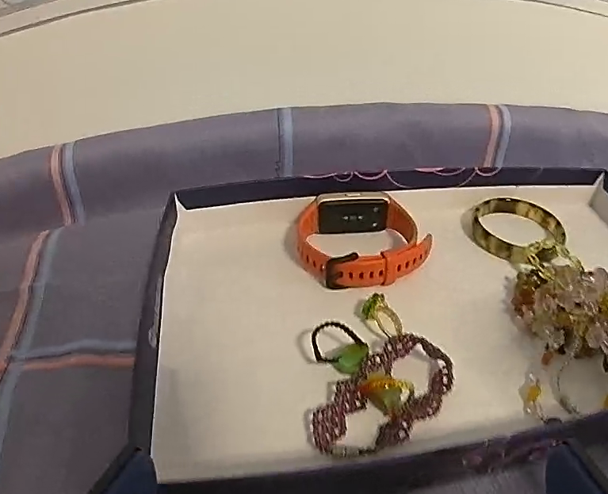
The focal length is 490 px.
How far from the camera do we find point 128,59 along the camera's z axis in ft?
1.05

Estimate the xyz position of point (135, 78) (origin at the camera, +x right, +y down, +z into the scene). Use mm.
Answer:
(-124, -126, 329)

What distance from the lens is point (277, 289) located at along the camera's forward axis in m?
0.25

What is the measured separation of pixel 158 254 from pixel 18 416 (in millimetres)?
106

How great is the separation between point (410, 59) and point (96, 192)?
0.834 ft

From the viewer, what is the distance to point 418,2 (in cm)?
32.7

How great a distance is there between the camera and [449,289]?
24.8 centimetres

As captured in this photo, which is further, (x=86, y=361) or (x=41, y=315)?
(x=41, y=315)

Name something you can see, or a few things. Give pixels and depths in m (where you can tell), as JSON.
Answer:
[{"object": "orange watch", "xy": [361, 251]}, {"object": "small green ring", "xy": [376, 305]}, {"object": "purple beaded bracelet", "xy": [384, 392]}, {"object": "mottled bangle", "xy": [514, 224]}, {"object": "dark blue tray", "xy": [147, 354], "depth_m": 0.186}]

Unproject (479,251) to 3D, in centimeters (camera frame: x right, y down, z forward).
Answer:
(10.3, 0.1, 27.4)

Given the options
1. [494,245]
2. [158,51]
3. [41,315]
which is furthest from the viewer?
[158,51]

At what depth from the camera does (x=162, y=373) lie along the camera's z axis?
0.21 meters

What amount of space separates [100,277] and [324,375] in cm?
14.6

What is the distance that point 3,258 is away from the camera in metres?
0.28

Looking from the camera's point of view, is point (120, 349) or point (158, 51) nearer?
point (120, 349)

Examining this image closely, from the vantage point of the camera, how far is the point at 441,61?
0.35m

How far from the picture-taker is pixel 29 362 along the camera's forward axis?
0.704 ft

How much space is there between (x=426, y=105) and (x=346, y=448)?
0.924ft
